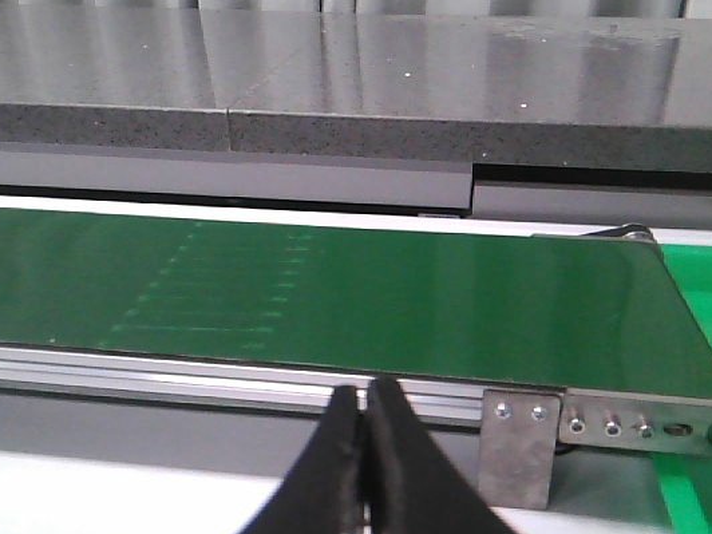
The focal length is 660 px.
How far is the spot at pixel (16, 367) from me, looking through this camera (mm)? Digits only.
=> 330
How far is the spot at pixel (163, 185) from me, looking through this camera (mm)? Digits only.
=> 647
How far is the spot at pixel (589, 483) from me, looking through this camera (mm)? Digits only.
=> 339
How far is the spot at pixel (675, 494) from me, looking through this camera (mm)? Digits only.
=> 291
How far is the spot at pixel (540, 253) from me, looking through this camera (mm)? Digits only.
=> 406
